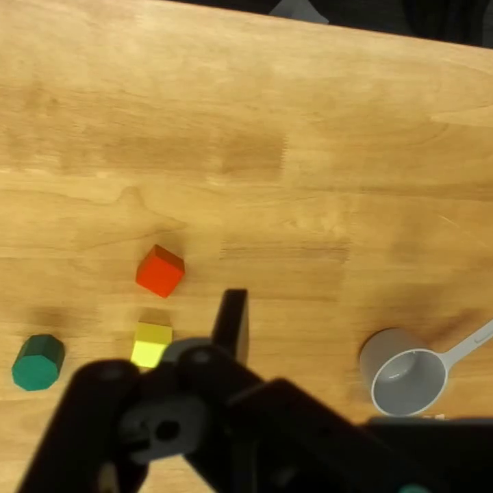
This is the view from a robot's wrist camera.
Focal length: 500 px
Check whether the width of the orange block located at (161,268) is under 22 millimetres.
No
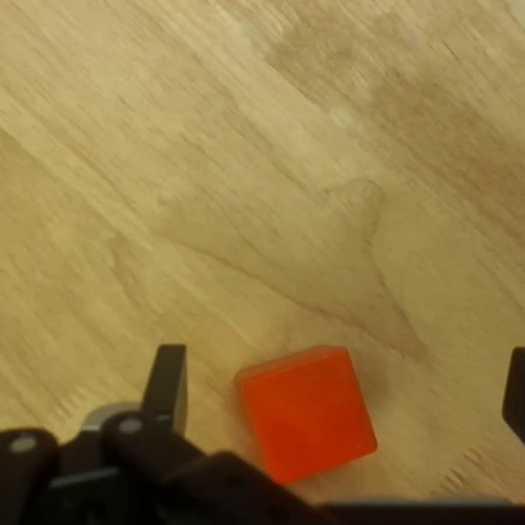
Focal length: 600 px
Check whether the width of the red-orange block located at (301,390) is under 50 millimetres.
Yes
